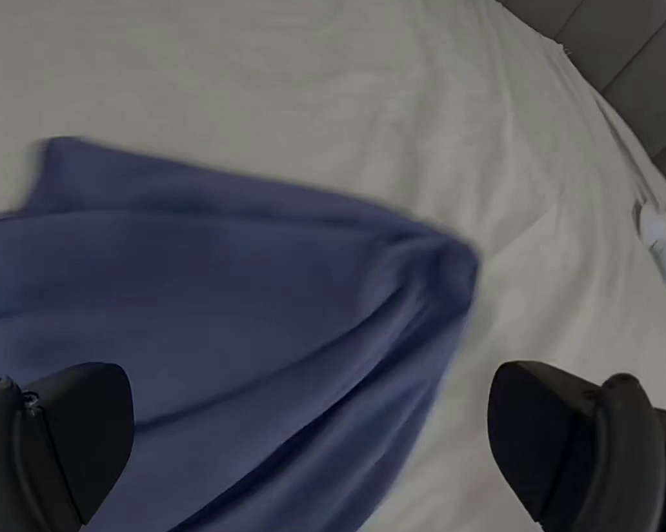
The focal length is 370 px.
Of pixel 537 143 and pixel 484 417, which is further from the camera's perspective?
pixel 537 143

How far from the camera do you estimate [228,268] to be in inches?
9.34

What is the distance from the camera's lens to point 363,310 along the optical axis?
25.2 cm

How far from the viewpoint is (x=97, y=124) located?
0.254 meters

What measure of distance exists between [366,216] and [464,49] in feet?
1.283

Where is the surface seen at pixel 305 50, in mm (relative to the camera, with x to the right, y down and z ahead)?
(-30, -247, 372)

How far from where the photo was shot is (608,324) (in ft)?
1.034

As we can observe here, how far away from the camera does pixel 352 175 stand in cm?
30.3

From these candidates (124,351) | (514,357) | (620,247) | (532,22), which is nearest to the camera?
(124,351)

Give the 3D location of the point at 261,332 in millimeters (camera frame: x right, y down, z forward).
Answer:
(-44, 43, 227)

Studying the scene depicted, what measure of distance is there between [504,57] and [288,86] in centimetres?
41.3

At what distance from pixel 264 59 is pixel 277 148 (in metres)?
0.135

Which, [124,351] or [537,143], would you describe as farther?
[537,143]

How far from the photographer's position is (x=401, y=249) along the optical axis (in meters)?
0.279

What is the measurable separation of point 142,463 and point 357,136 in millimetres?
309

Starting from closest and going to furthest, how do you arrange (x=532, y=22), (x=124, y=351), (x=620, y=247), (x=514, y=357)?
(x=124, y=351)
(x=514, y=357)
(x=620, y=247)
(x=532, y=22)

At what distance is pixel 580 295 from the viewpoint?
321mm

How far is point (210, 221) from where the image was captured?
24.5 cm

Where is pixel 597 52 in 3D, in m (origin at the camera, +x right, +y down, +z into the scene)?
(0.563, -0.406, 0.541)

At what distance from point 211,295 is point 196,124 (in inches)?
6.12

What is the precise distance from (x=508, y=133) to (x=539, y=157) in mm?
50

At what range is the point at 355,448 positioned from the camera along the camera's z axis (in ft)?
0.699
